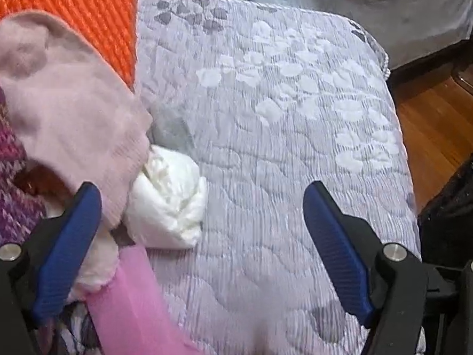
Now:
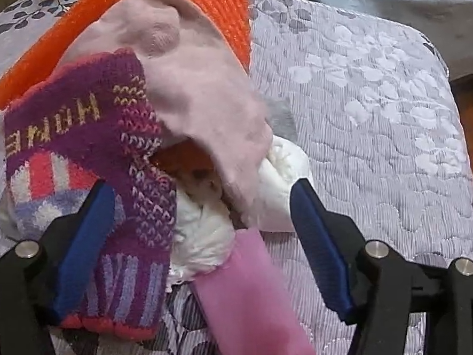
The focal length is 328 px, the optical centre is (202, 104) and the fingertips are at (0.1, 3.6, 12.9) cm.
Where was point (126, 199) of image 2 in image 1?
out of view
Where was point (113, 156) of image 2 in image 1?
out of view
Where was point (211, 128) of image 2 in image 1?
[62, 148]
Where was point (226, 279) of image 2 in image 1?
[113, 299]
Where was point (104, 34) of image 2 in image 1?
out of view
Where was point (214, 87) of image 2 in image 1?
[75, 105]
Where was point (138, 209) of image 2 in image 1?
[10, 231]
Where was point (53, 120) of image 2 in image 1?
out of view
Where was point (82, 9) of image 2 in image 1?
out of view
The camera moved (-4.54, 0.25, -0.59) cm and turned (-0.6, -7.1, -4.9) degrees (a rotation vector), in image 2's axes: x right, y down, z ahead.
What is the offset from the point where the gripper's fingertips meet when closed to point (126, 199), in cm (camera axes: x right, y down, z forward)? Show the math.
Match in image 1: out of view, so can't triangulate
Estimated depth ≈ 13.4 cm
Right of the camera ≈ -3.3 cm
Down from the camera ≈ 4.1 cm
Offset = (right, down, depth) - fingertips = (-3.3, 4.1, 13.4) - (0.1, 3.6, 12.9) = (-3.4, 0.5, 0.5) cm
Is that point where the fingertips would close? maybe
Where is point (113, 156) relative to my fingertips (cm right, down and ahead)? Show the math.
Match in image 1: out of view, so can't triangulate
Estimated depth ≈ 13.3 cm
Right of the camera = (x - centre x) · depth / focal length = (113 - 202) · 13.3 / 328 = -3.6 cm
Down from the camera = (y - centre y) · depth / focal length = (156 - 104) · 13.3 / 328 = 2.1 cm
Offset = (right, down, depth) - fingertips = (-3.6, 2.1, 13.3) - (0.1, 3.6, 12.9) = (-3.7, -1.5, 0.4) cm
Is that point where the fingertips would close? maybe
